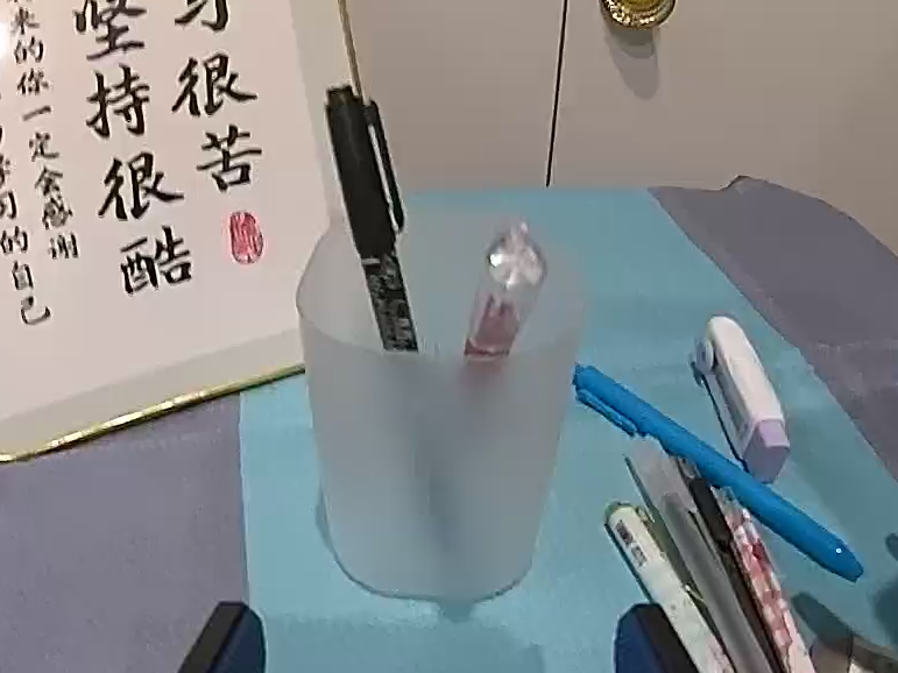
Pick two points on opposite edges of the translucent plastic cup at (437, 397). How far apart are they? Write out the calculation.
Physical size ~ 11.1 cm
Edges: (430, 598), (444, 212)
Apparent size = sqrt((444 - 430)**2 + (598 - 212)**2) = 386 px
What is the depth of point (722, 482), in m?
0.242
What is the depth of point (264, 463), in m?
0.250
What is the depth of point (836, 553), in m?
0.219
